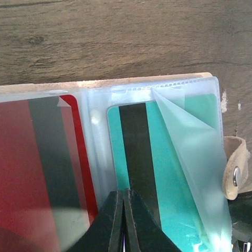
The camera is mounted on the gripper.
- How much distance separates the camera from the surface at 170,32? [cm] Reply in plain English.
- The distance between the lens and the surface at 170,32 is 11.5 cm.
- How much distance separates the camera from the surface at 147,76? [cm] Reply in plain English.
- The distance between the lens and the surface at 147,76 is 10.8 cm.
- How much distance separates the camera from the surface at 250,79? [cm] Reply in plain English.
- The distance between the lens and the surface at 250,79 is 15.2 cm.
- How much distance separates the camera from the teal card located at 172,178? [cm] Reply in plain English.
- The distance between the lens and the teal card located at 172,178 is 10.3 cm.
